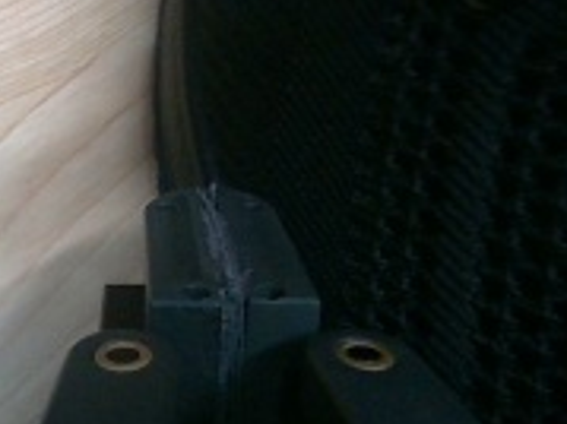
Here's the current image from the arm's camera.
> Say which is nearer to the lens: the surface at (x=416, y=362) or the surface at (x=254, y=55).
The surface at (x=416, y=362).
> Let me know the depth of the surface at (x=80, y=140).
13.5cm.
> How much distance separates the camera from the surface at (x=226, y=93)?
11.3cm.
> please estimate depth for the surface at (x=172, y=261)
8.5cm.
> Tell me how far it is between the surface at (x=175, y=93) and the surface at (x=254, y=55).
1.7cm.
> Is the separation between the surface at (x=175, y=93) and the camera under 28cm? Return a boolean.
True
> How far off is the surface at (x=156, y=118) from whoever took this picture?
13.8cm.
